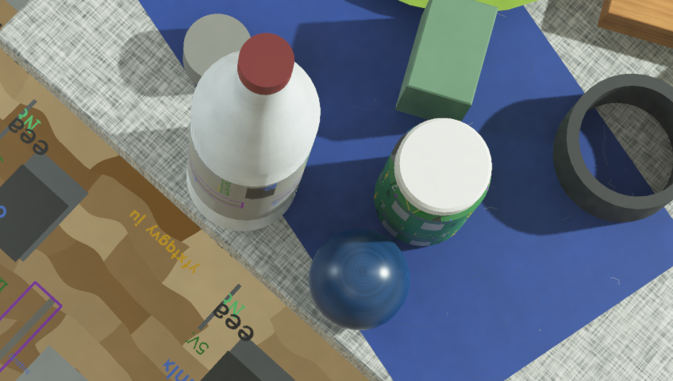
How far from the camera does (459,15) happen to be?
4.415 ft

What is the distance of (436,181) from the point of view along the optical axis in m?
1.273

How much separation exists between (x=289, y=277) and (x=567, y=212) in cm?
19.6

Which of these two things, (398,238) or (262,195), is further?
(398,238)

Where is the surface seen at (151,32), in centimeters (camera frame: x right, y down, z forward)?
(-12.6, -10.8, 139.5)

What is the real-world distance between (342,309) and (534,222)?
0.533 feet

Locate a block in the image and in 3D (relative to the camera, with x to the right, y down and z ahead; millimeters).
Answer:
(447, 59), at (73, -86, 1339)

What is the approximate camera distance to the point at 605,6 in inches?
55.39

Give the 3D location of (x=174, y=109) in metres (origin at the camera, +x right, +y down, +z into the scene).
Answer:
(-0.110, -0.055, 1.385)

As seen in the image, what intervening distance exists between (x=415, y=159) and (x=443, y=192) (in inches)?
1.07

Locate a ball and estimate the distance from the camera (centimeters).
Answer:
(359, 279), 130.6 centimeters

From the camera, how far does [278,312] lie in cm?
198.0

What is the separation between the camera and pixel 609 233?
1394mm

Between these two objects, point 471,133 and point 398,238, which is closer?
point 471,133

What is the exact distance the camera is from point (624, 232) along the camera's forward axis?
1.396m

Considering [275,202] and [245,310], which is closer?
[275,202]

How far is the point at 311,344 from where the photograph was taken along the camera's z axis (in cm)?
197.6

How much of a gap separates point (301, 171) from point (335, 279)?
0.262 feet

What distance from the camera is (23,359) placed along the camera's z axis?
6.394 ft
